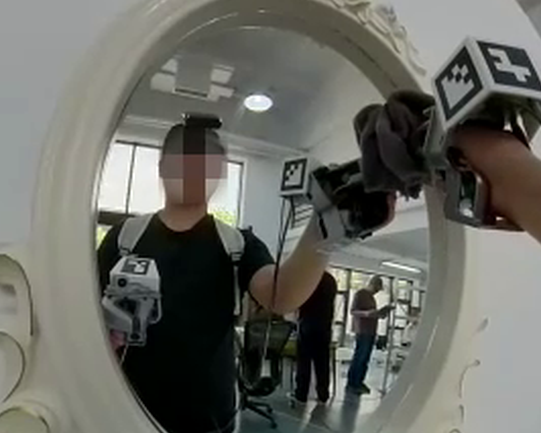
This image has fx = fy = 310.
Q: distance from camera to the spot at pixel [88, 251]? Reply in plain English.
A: It's 207 millimetres away.
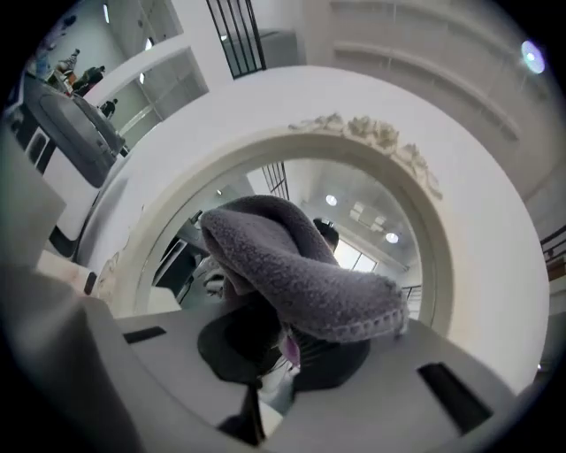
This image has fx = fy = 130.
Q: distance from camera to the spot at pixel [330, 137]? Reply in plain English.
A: It's 224 millimetres away.
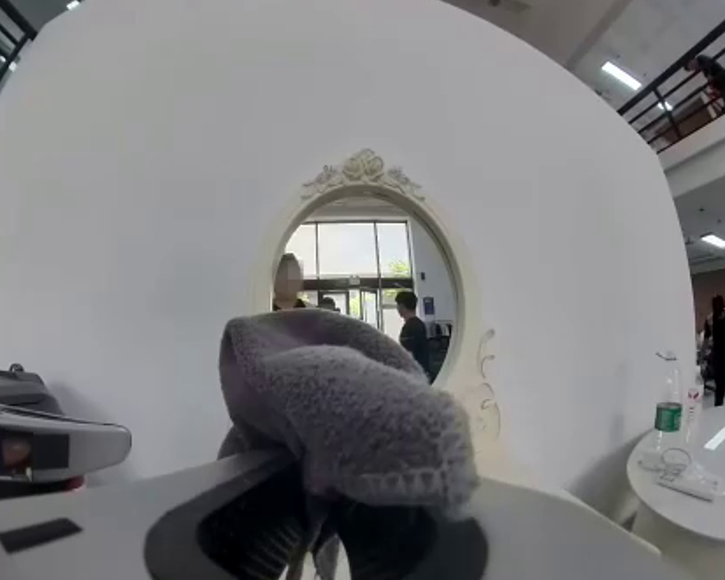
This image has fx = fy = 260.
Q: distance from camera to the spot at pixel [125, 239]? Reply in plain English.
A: It's 530 millimetres away.
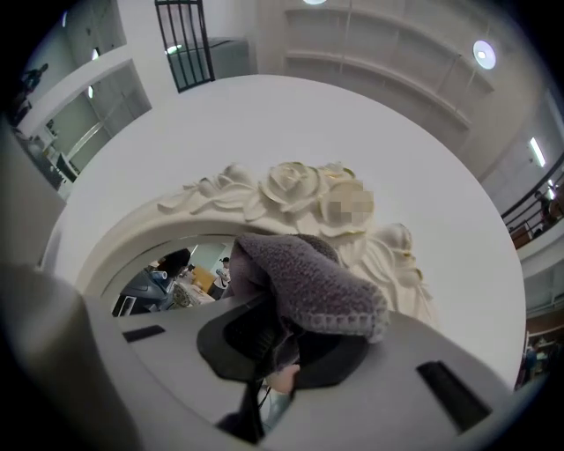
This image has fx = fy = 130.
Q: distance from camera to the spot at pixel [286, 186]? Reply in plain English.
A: It's 106 millimetres away.
